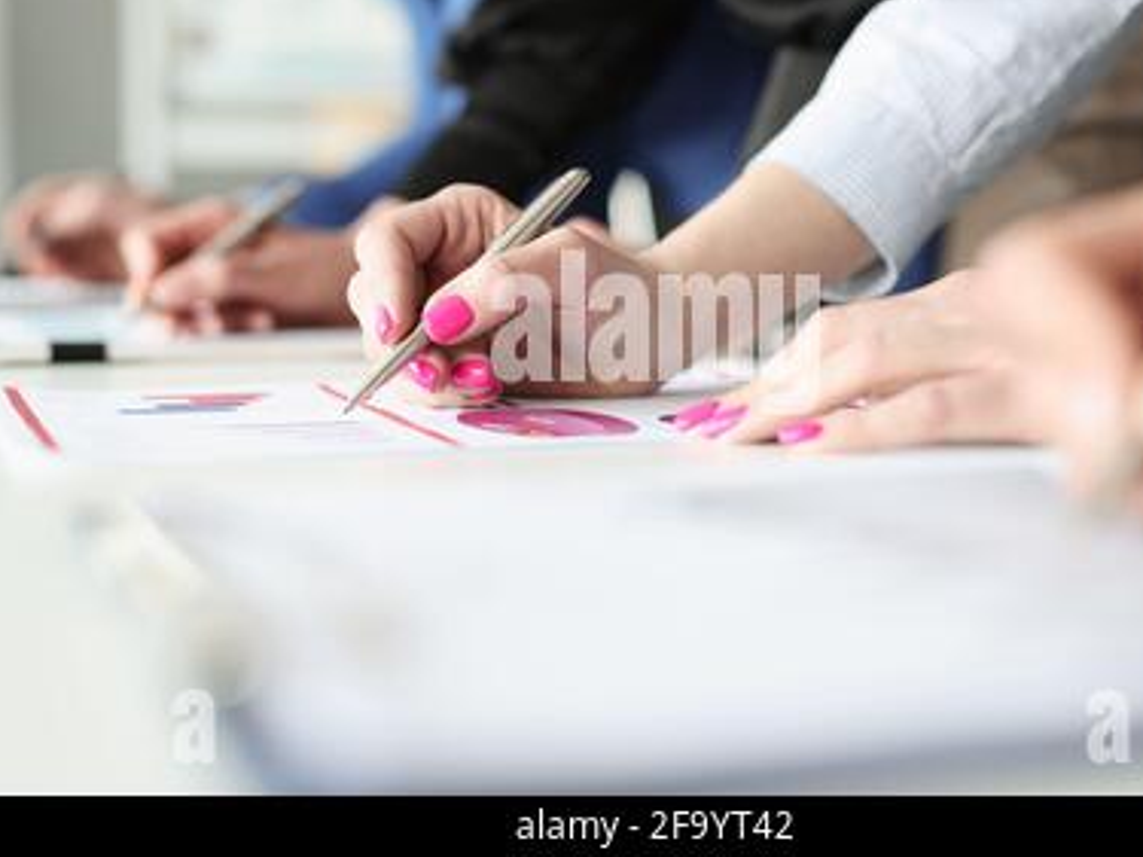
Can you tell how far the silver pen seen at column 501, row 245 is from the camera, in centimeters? About 87.4 cm
